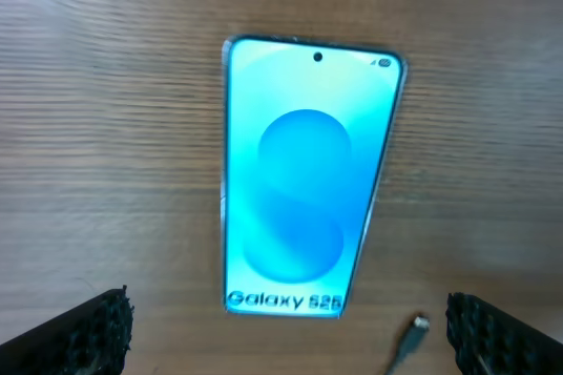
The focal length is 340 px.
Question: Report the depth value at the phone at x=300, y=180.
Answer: 15.7 cm.

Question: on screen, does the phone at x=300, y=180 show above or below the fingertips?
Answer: Above.

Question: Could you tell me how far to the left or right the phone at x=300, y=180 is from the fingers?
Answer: Right by 0.3 cm.

